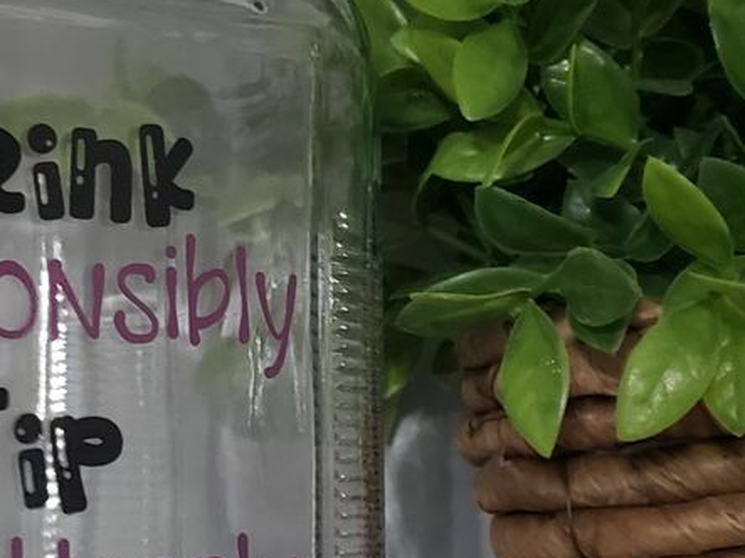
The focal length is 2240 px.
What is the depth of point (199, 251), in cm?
44.4
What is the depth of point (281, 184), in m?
0.460
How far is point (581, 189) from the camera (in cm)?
48.9
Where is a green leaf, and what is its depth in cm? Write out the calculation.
Location: (739, 362)
Edge pixels: (739, 436), (740, 288)
Size in pixels = sqrt((740 - 739)^2 + (436 - 288)^2) = 148 px
Actual size ≈ 2.9 cm
Distance = focal length * actual size / size in pixels = 2240 * 2.9 / 148 = 43.9 cm
